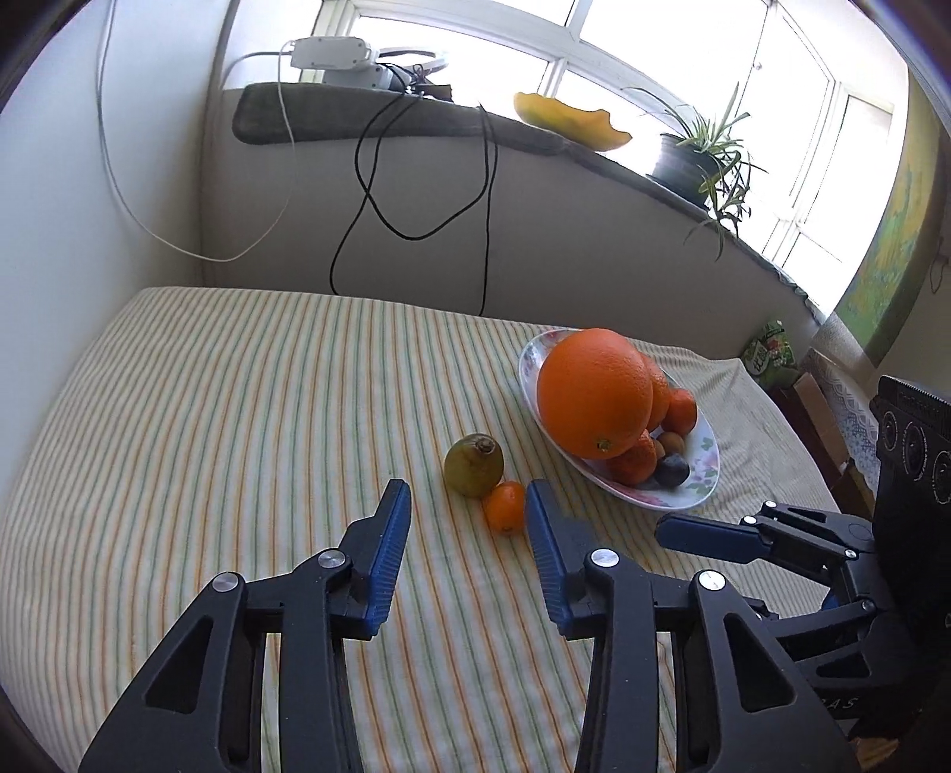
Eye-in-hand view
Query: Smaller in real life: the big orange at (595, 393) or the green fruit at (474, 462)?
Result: the green fruit
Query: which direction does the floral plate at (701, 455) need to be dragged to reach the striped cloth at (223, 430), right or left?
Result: left
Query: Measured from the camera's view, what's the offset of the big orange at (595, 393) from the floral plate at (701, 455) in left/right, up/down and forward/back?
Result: 0.125 m to the left, 0.049 m up, 0.079 m back
